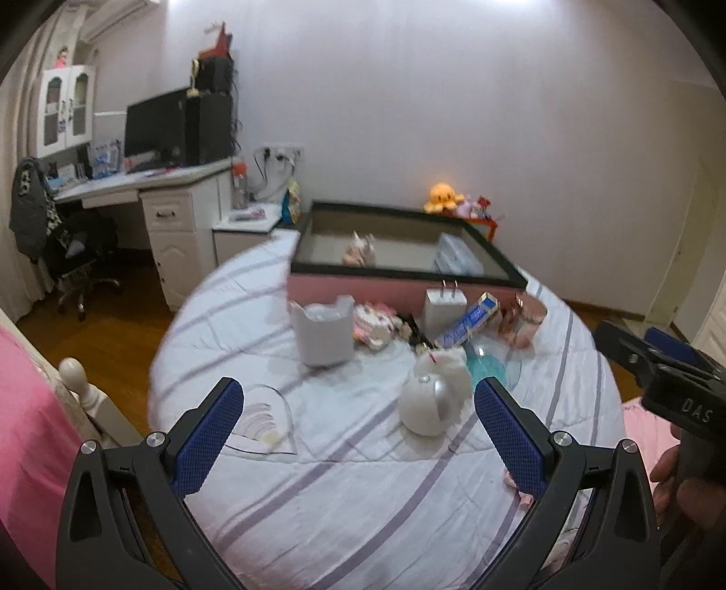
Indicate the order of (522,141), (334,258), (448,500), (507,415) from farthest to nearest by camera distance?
1. (522,141)
2. (334,258)
3. (448,500)
4. (507,415)

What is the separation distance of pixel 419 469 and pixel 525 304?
21.0 cm

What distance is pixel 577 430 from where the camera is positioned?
0.588 ft

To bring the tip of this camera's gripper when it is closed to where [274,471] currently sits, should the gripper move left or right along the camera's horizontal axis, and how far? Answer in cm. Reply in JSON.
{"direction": "left", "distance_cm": 5.2}

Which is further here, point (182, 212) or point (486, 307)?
point (182, 212)

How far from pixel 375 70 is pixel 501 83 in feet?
2.266

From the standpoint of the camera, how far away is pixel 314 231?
475 millimetres

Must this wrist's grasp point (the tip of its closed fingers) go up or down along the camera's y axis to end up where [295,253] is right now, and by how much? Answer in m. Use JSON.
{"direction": "up", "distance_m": 0.083}

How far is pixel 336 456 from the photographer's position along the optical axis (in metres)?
0.166

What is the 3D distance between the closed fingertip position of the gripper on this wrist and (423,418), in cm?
8.4

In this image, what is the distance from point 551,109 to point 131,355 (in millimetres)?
2614

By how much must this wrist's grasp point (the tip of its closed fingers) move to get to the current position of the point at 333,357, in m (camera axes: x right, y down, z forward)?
(-0.019, 0.015, 0.103)

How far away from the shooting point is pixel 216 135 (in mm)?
1092

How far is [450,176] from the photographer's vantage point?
1.368m

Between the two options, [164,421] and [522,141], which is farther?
[522,141]

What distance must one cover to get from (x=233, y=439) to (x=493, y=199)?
5.499 ft

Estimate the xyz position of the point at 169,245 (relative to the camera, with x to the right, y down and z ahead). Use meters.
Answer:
(-0.869, -0.248, 1.074)

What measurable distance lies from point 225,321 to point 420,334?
20.0 cm

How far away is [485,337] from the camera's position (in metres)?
0.291

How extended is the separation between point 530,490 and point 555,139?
6.135 ft

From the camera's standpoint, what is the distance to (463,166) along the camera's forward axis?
1.331 metres

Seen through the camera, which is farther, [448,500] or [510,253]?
[510,253]

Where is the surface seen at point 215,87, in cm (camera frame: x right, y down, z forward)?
(-66.7, -100.2, 91.7)

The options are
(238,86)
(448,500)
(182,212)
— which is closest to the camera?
(448,500)

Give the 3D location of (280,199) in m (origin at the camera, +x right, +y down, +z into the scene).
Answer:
(-0.424, -0.562, 1.471)

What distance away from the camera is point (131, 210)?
58.89 inches

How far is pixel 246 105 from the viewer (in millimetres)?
1175
